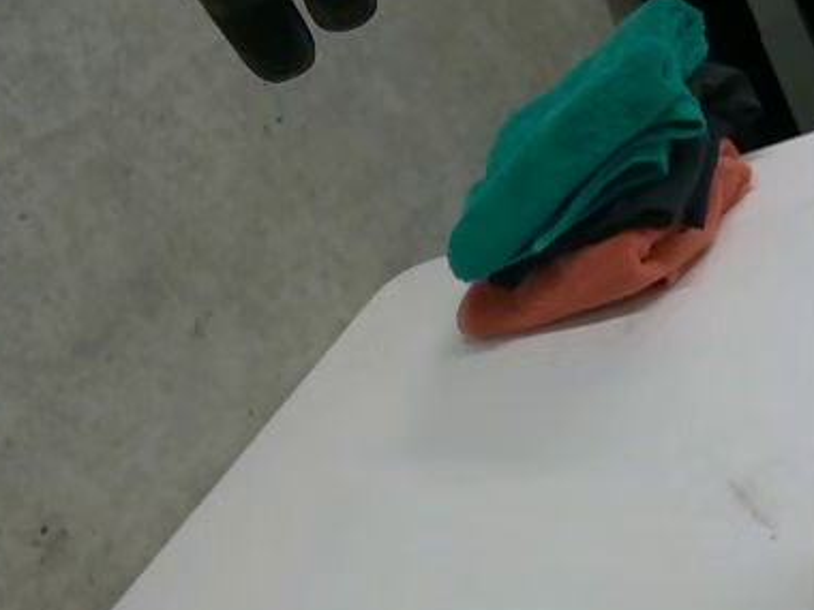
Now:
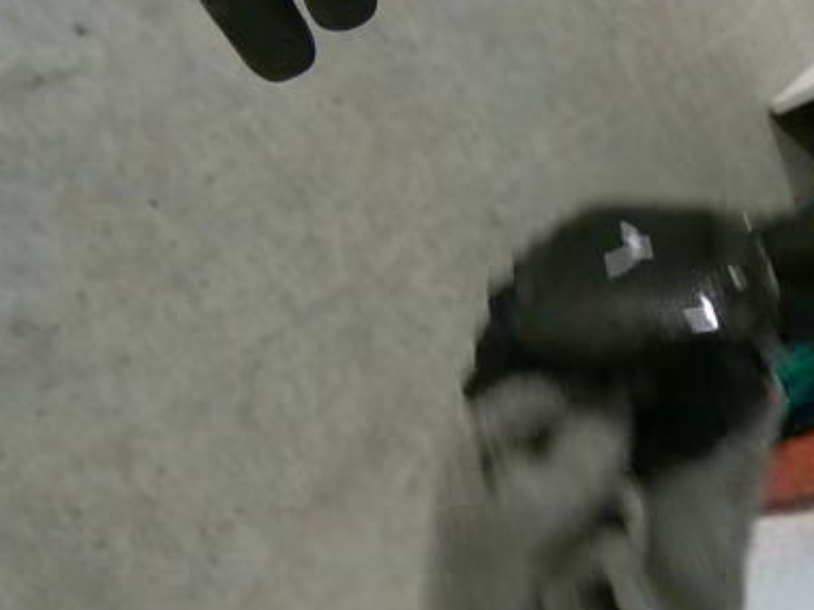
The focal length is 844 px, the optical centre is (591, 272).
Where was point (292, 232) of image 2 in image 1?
[15, 48]
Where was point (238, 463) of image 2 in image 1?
out of view
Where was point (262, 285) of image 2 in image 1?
out of view
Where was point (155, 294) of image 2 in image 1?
out of view
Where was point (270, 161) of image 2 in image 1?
out of view
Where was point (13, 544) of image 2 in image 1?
out of view
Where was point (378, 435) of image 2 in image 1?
[149, 280]
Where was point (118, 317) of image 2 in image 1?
out of view
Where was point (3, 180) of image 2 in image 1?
out of view
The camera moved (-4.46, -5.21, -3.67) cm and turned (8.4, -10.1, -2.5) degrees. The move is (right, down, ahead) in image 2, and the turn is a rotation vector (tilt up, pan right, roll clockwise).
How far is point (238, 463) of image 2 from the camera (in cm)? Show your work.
In image 1: out of view, so can't triangulate
Estimated depth ≈ 67.2 cm
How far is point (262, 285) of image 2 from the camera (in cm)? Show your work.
In image 1: out of view, so can't triangulate
Estimated depth ≈ 72.9 cm
